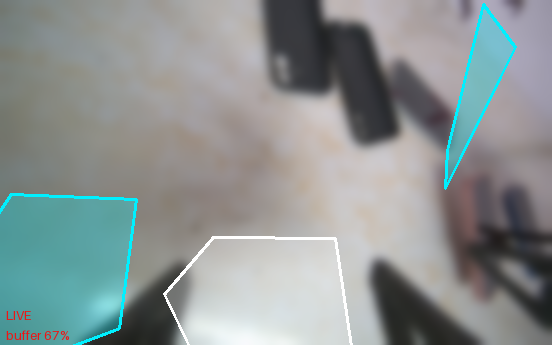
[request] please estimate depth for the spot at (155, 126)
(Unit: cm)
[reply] 15.0cm
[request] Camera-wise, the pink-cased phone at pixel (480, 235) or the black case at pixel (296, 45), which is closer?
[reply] The black case
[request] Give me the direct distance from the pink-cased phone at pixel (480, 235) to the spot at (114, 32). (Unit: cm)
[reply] 43.7cm
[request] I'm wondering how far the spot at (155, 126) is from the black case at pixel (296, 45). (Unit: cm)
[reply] 16.2cm
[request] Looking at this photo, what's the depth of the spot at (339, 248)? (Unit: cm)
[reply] 19.8cm
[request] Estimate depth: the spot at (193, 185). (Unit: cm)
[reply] 15.4cm
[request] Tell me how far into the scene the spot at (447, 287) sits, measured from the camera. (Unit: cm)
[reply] 25.3cm
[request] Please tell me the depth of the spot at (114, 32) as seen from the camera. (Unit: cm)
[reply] 14.9cm
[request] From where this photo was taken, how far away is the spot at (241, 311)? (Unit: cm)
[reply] 15.3cm
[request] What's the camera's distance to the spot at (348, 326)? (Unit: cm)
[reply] 18.8cm
